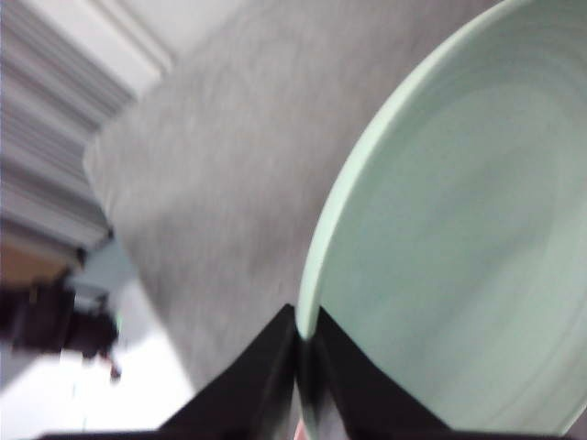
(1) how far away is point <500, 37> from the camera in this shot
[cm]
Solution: 10.7 centimetres
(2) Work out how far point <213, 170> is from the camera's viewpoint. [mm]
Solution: 601 millimetres
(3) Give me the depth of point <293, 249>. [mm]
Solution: 497 millimetres
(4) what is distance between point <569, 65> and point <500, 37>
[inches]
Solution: 1.6 inches
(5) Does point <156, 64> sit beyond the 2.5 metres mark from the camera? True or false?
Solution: false
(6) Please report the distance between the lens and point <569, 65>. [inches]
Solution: 5.2 inches
